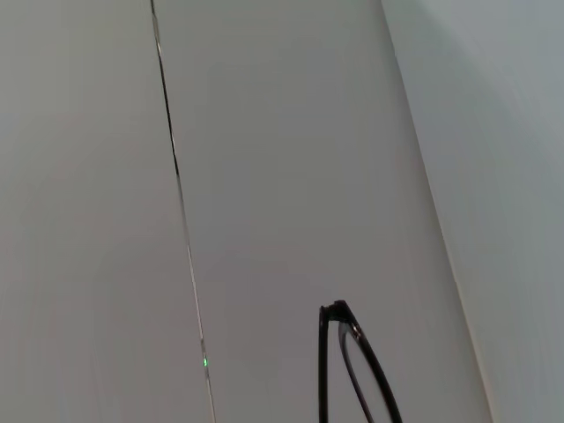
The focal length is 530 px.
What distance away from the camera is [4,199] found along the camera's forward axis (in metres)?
0.76

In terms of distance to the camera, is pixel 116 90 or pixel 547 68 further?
pixel 116 90

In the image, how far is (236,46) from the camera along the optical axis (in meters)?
0.84

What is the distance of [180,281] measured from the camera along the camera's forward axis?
764 millimetres

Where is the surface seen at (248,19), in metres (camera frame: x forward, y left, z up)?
(0.867, 0.063, 0.312)

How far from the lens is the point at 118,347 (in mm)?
735

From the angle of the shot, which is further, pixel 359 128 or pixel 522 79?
pixel 359 128

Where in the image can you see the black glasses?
(351,366)

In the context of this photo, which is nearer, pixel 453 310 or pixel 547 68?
pixel 547 68

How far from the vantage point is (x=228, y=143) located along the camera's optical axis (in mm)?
829

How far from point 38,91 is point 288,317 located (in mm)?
503

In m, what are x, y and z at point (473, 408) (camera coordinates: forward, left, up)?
(0.769, -0.265, -0.279)

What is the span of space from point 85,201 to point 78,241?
60 millimetres

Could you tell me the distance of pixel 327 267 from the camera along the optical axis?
2.604 feet

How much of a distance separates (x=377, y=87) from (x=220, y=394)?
0.53 metres

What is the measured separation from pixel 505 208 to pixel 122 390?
54.9cm

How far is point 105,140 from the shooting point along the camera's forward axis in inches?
31.49

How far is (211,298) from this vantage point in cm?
76.4
